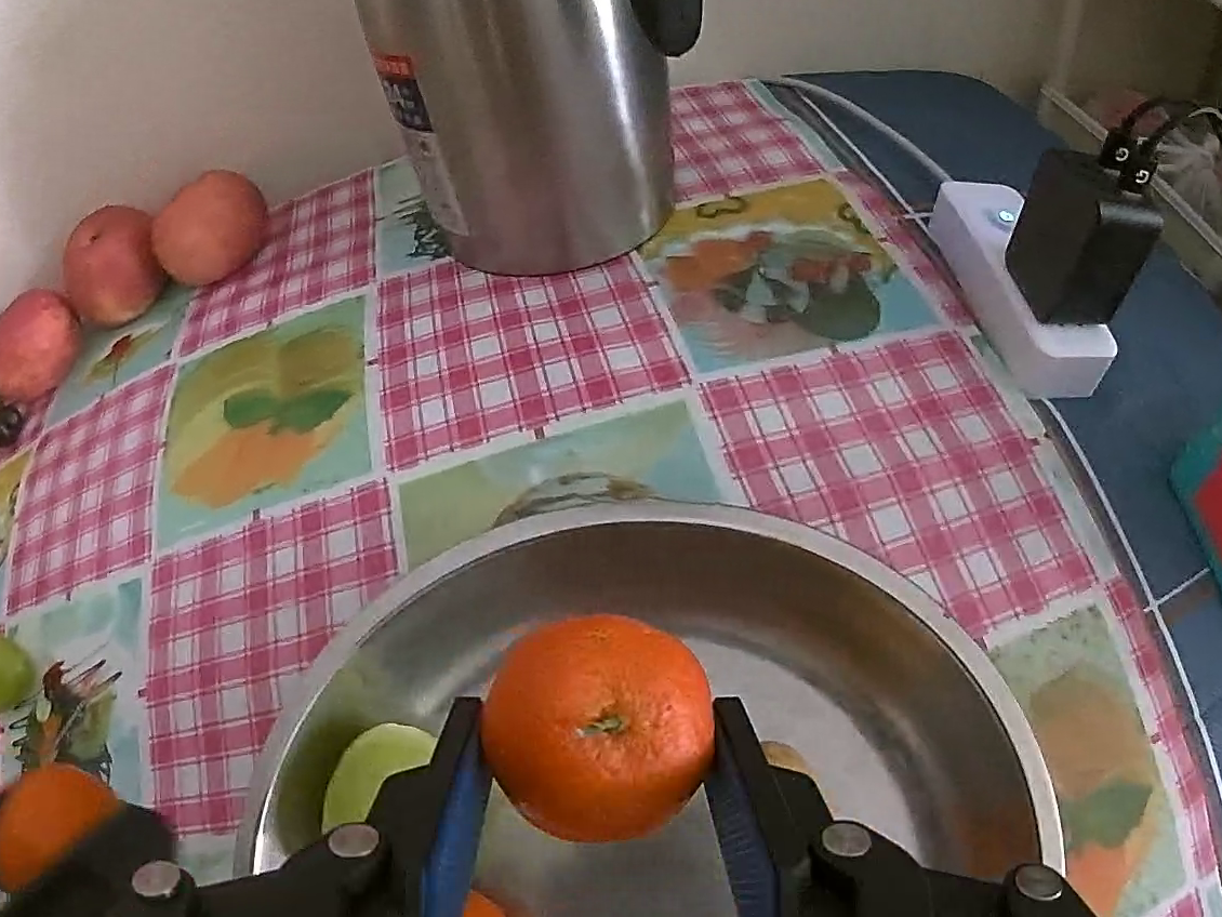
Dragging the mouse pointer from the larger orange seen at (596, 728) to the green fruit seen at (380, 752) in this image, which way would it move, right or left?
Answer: Left
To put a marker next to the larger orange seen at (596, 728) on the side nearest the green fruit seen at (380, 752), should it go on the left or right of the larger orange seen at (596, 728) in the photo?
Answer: Left
